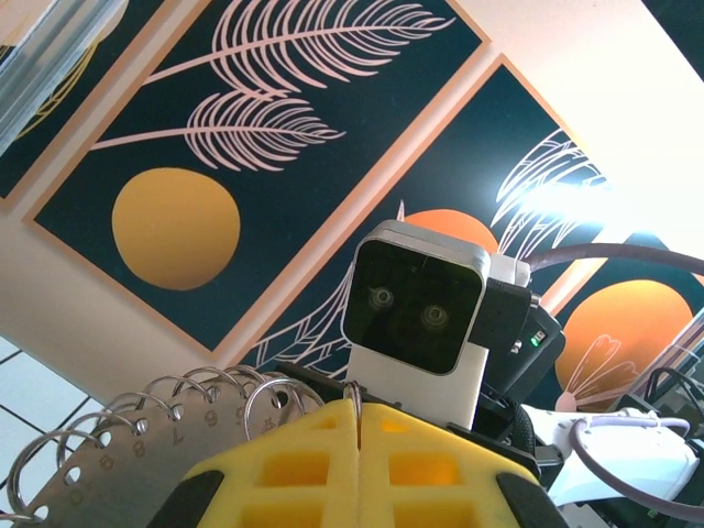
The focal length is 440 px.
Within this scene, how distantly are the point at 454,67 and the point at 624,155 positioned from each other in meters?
0.31

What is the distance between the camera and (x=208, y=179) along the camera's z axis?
0.62 m

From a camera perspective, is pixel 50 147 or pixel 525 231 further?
pixel 525 231

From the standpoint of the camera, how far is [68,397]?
0.54m

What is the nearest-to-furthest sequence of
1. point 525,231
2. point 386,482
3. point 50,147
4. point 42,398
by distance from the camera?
point 386,482 < point 42,398 < point 50,147 < point 525,231

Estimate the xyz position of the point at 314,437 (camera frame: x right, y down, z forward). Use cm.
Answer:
(-0.6, 2.9, 7.4)

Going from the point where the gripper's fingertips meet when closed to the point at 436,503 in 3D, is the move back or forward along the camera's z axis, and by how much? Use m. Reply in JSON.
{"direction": "back", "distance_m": 0.035}

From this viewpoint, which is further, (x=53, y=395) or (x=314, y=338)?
(x=314, y=338)

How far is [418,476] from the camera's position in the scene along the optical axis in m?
0.07

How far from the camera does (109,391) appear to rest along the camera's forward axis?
0.60 meters

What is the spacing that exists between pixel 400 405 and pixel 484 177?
0.56m

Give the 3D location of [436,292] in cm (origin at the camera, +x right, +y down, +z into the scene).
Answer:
(2.7, 0.8, 13.8)

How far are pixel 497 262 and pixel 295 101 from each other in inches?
20.55

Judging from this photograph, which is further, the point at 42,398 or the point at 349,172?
the point at 349,172

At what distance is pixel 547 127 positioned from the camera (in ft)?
2.16

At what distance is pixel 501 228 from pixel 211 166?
446 mm

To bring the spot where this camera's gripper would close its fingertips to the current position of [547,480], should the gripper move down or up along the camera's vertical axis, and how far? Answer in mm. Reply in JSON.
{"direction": "down", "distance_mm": 98}

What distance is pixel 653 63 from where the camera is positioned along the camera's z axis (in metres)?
0.66

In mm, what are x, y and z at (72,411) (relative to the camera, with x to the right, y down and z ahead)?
(-337, 177, 523)

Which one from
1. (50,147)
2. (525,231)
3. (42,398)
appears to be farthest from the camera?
(525,231)

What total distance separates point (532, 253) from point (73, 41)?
2.348 feet

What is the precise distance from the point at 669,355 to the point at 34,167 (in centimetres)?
105.5

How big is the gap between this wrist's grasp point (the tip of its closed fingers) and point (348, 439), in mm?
21

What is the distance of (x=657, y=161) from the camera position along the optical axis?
0.69 m

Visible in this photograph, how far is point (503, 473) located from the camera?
0.06m

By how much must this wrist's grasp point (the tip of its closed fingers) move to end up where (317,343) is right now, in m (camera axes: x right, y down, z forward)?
(-0.053, 0.087, 0.592)

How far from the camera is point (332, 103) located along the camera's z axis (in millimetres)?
618
